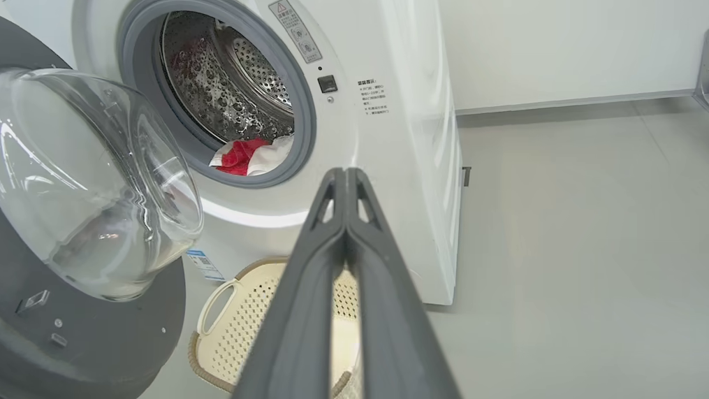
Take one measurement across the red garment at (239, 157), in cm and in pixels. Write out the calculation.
Physical size ≈ 7.4 cm
Edges: (229, 173), (252, 139)
Size in the image = √((252 − 229)² + (173 − 139)²) = 41 px
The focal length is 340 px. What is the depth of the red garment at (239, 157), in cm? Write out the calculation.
Distance from the camera = focal length × physical size ÷ size in the image = 340 × 7.4 ÷ 41 = 61.4 cm
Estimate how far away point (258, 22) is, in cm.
40.6
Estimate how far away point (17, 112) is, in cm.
27.4
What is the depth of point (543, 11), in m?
0.79
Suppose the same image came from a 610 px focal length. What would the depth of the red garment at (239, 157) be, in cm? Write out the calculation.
Distance from the camera = focal length × physical size ÷ size in the image = 610 × 7.4 ÷ 41 = 110.1 cm
